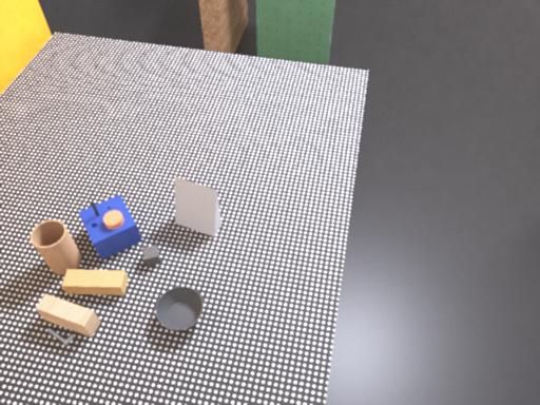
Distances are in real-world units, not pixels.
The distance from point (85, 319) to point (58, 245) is 15 cm.
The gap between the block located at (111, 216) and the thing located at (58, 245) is 3 cm.
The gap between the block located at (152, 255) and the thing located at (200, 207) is 8 cm.
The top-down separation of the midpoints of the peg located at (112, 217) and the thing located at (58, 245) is 11 cm.
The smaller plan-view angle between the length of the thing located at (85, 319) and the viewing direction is 70 degrees.
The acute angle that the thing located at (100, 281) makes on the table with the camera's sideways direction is 2 degrees.
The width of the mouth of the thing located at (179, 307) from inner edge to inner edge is 8 cm.
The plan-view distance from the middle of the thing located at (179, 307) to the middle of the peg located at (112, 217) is 22 cm.
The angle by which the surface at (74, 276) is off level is 0 degrees.
